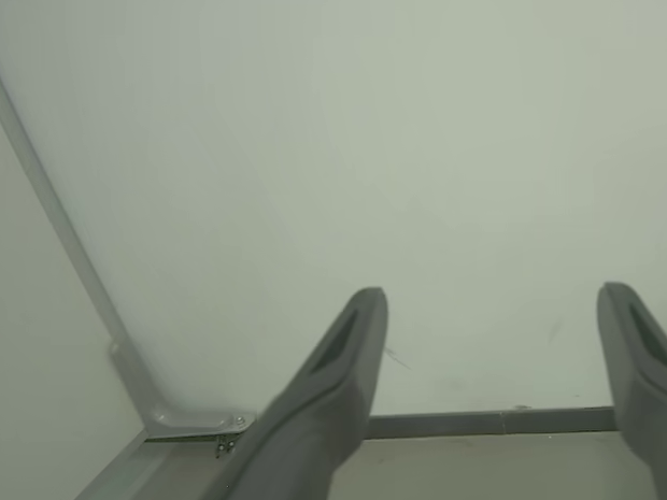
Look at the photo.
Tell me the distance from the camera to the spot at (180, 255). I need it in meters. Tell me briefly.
It's about 0.941 m away.
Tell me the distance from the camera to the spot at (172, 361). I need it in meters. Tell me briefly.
Around 1.058 m.
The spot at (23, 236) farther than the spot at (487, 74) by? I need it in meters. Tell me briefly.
The spot at (23, 236) is 0.332 m farther back.
